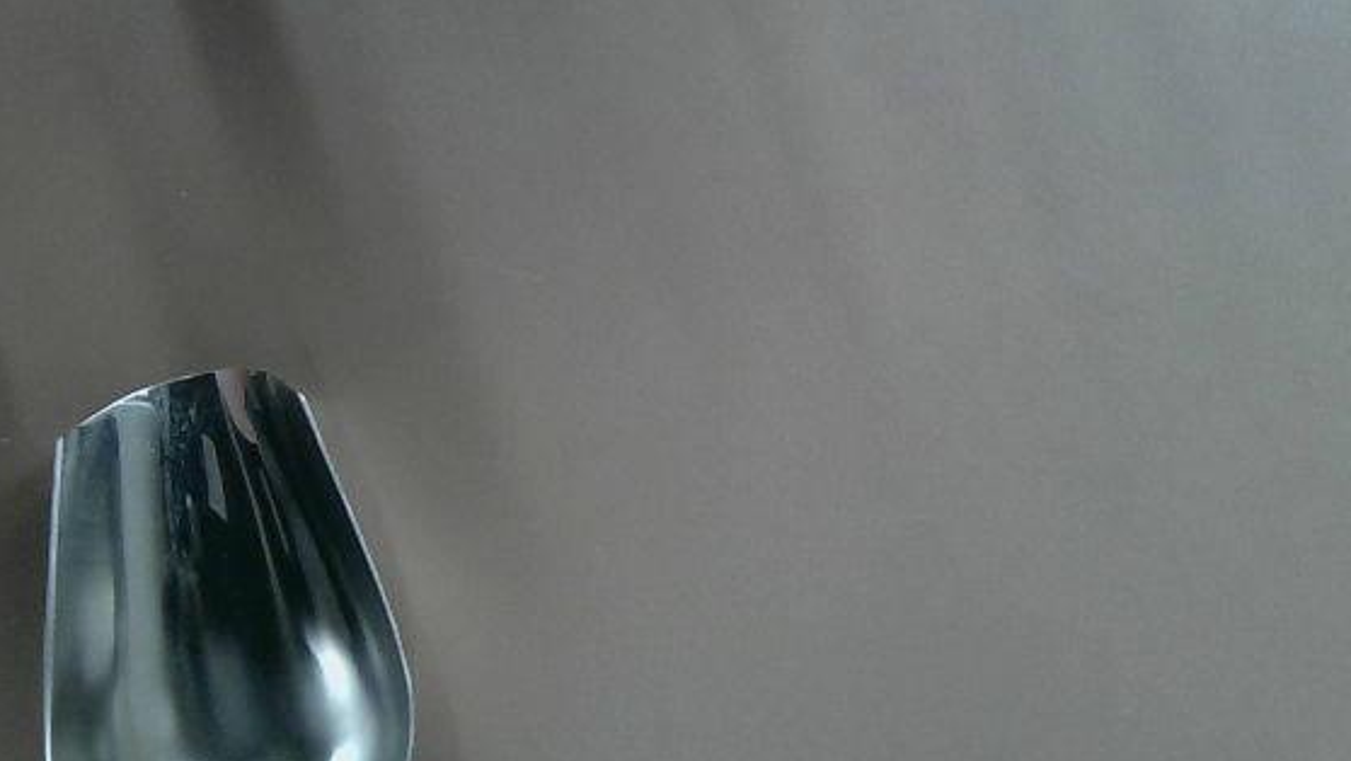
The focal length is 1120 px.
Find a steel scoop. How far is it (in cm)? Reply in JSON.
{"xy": [223, 662], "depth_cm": 31.1}
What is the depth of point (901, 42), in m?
0.343
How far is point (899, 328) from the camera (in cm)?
34.5
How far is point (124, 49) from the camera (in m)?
0.328
